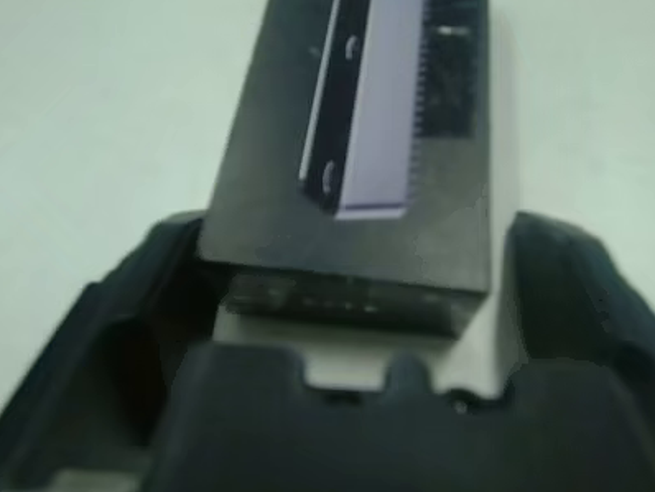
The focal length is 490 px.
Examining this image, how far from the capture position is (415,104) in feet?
0.339

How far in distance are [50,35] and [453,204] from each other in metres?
0.153

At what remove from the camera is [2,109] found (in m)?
0.158

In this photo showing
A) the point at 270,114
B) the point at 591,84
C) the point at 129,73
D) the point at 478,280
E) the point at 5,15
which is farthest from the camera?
the point at 5,15

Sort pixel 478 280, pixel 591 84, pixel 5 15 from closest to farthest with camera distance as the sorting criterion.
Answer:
pixel 478 280, pixel 591 84, pixel 5 15

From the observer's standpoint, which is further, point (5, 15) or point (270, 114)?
point (5, 15)

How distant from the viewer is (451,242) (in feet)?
0.293

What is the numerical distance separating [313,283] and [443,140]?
0.040 m

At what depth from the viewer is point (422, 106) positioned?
0.338ft

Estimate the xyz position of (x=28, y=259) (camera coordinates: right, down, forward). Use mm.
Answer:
(-76, 4, 130)

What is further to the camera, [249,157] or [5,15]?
[5,15]

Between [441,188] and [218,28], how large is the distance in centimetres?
10.5

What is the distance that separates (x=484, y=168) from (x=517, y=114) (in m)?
0.044

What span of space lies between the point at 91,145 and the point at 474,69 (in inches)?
4.22

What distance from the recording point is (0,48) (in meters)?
0.172

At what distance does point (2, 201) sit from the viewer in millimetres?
141

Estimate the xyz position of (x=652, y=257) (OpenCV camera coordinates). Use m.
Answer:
(0.074, 0.003, 0.105)

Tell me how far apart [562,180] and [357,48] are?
5.9 centimetres

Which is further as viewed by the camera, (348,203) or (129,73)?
(129,73)

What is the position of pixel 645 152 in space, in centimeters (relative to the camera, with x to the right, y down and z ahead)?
(8.0, -2.4, 11.7)

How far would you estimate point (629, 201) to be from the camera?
0.367ft

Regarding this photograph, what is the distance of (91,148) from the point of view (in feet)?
0.475

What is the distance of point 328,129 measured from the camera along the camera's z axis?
10.3 centimetres
